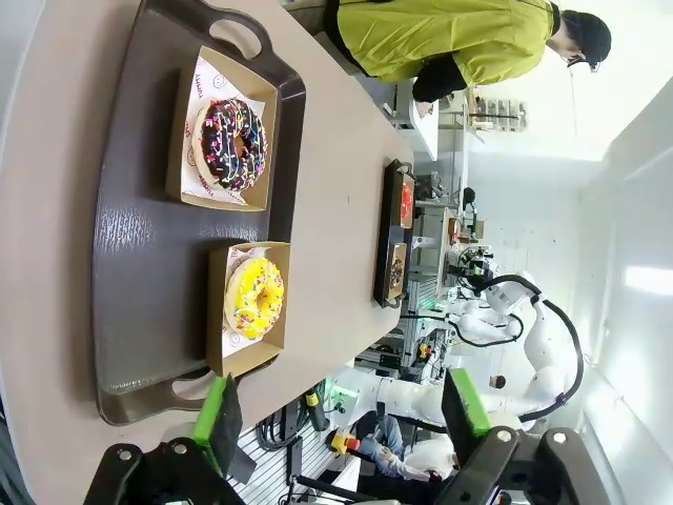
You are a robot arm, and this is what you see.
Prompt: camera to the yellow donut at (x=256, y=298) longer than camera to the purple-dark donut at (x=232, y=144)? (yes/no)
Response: Yes

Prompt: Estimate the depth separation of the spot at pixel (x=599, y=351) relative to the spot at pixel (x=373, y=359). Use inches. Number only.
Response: 24.1

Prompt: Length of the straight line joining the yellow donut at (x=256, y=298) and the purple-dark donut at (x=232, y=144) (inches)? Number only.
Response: 6.8

